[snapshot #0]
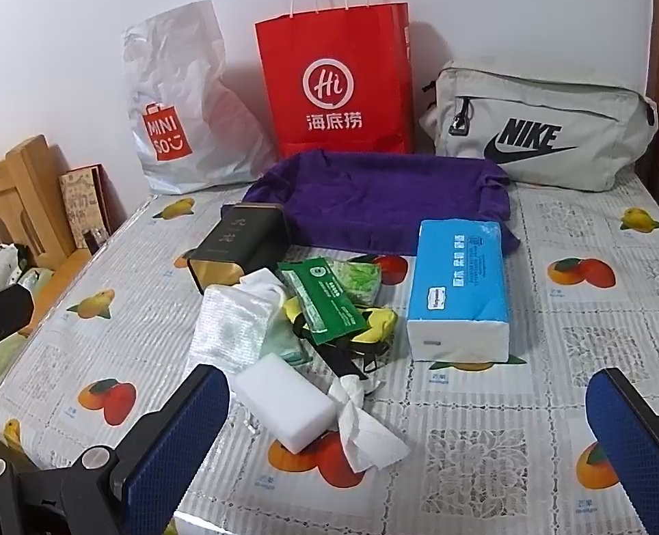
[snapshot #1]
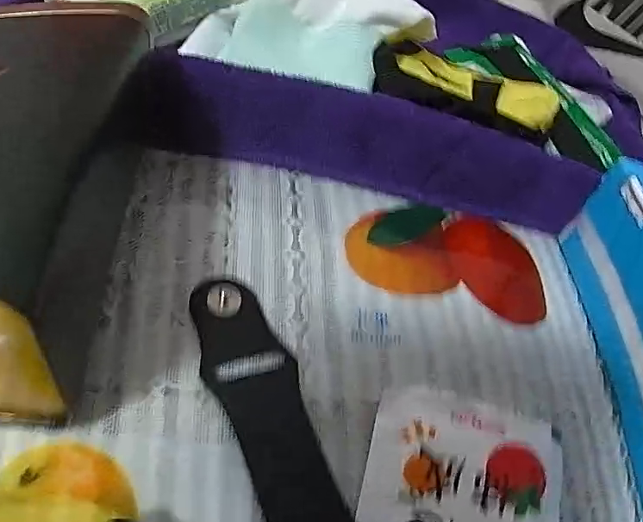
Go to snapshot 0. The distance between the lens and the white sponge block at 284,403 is 329 mm.
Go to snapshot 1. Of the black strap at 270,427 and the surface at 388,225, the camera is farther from the surface at 388,225.
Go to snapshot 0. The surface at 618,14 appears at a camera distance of 529 mm.
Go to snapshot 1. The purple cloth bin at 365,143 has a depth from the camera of 197 mm.
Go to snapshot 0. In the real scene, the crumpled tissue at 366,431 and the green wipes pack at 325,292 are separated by 151 mm, point to point.
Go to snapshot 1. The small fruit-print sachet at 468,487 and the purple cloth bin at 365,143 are 126 mm apart.
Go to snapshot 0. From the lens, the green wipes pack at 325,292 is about 421 mm away.
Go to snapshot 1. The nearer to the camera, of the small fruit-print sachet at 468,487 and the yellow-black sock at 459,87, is the small fruit-print sachet.
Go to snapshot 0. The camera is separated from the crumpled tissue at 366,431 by 317 mm.
